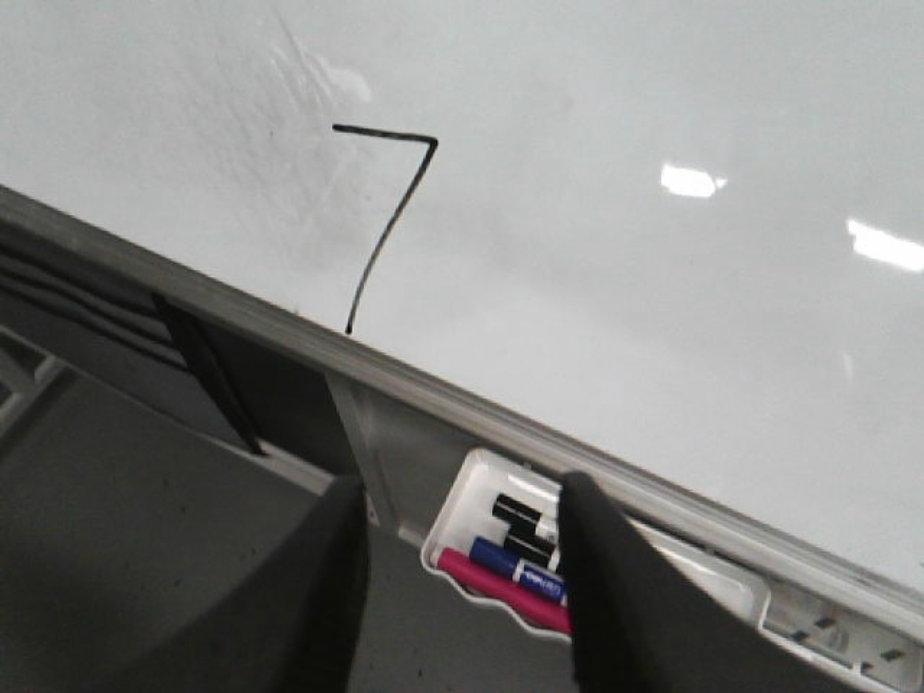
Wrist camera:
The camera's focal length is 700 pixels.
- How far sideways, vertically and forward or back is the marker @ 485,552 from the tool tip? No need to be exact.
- right: 0.01m, then down: 0.22m, then forward: 0.28m
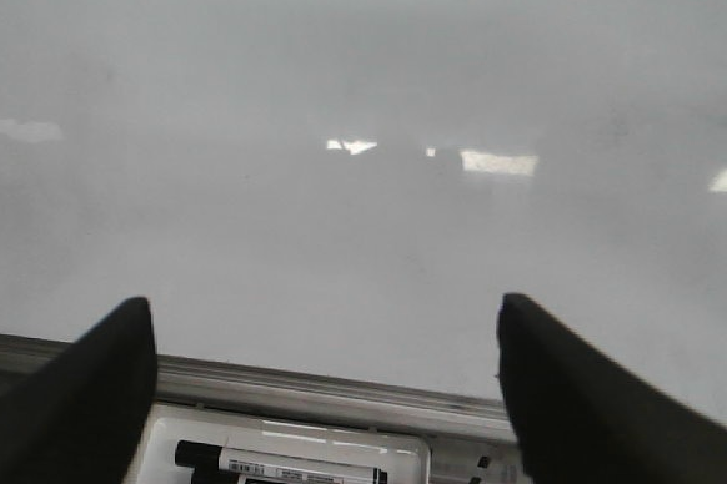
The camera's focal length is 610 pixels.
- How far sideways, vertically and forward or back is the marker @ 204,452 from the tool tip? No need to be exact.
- left: 0.09m, then down: 0.26m, then forward: 0.23m
